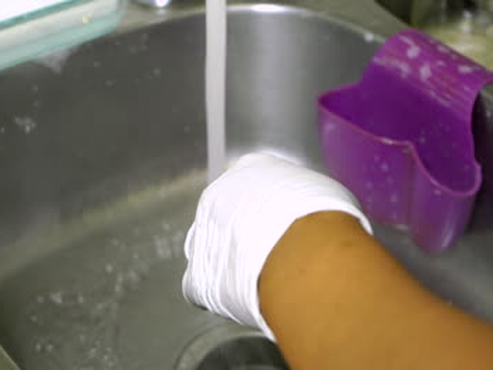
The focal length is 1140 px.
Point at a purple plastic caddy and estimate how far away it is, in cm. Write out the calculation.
Pixel: (408, 136)
Edge pixels: (399, 32), (419, 245)
Size in the image = sqrt((419 - 399)**2 + (245 - 32)**2) = 214 px
True size ~ 14.0 cm
Distance from the camera = focal length * true size / size in the image = 1140 * 14.0 / 214 = 74.6 cm
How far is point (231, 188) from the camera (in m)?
0.644
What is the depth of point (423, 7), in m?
0.873
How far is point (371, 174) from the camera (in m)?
0.768
